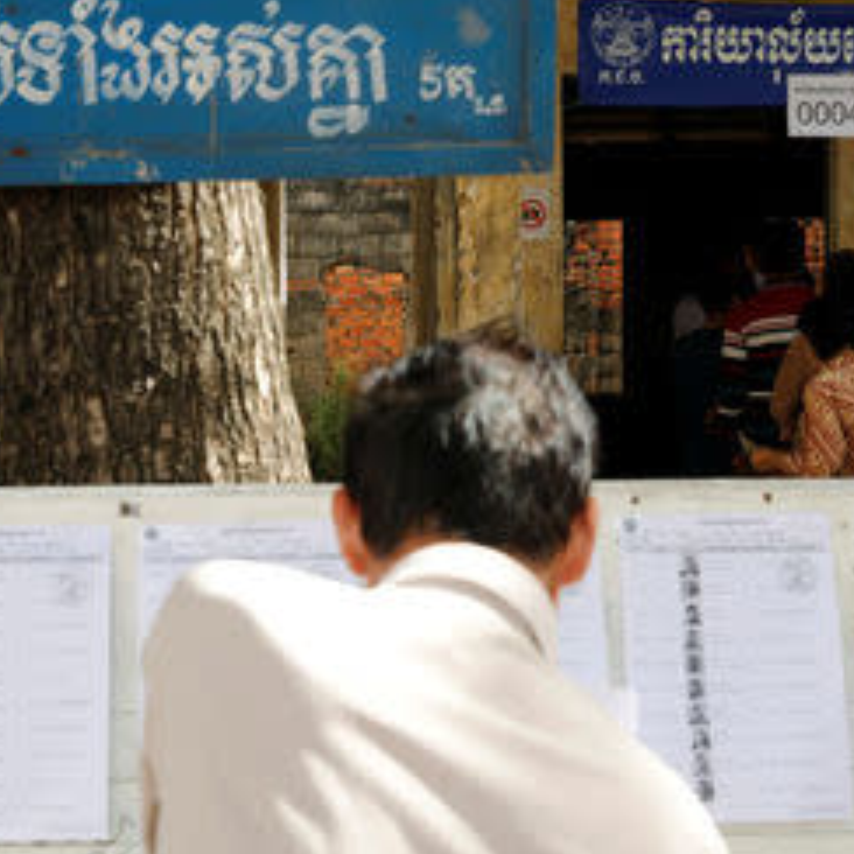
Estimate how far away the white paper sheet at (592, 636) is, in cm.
241.9
